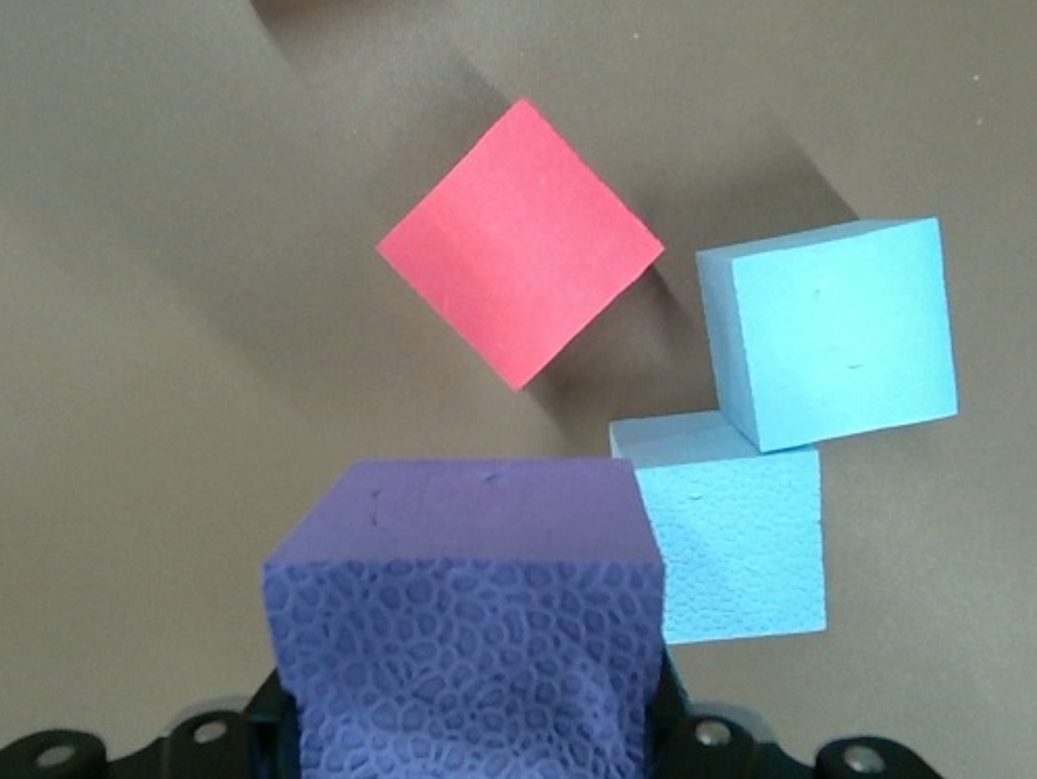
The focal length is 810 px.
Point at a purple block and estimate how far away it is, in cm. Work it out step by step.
Pixel: (465, 611)
Edge pixels: (277, 665), (659, 665)
Span in pixels = 659 − 277 = 382 px
Actual span ≈ 6.0 cm
Distance = focal length × actual span ÷ span in pixels = 810 × 6.0 ÷ 382 = 12.7 cm
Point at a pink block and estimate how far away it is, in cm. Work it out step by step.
Pixel: (519, 246)
Edge pixels: (446, 318), (594, 173)
Span in pixels = √((594 − 446)² + (318 − 173)²) = 207 px
Actual span ≈ 6.0 cm
Distance = focal length × actual span ÷ span in pixels = 810 × 6.0 ÷ 207 = 23.5 cm
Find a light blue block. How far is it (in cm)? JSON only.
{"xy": [829, 336], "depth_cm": 23.8}
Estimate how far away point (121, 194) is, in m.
0.294
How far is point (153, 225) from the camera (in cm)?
29.6
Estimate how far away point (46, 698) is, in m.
0.332
